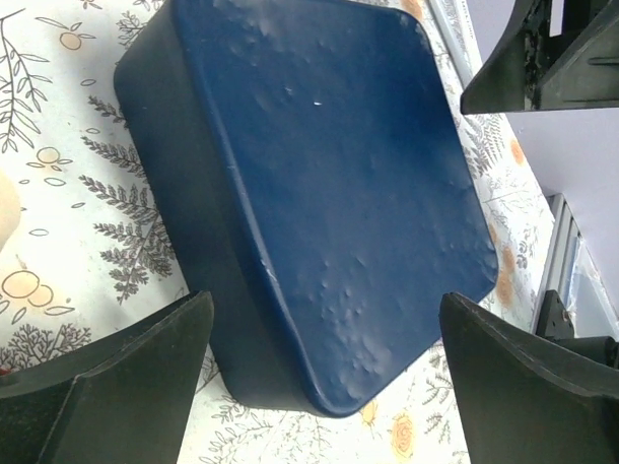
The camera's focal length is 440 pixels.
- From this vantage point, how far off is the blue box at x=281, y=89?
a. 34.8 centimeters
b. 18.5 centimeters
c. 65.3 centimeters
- b
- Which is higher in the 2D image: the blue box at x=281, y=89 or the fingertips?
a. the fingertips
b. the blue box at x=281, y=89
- b
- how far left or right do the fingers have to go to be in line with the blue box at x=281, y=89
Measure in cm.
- left 2.0 centimeters
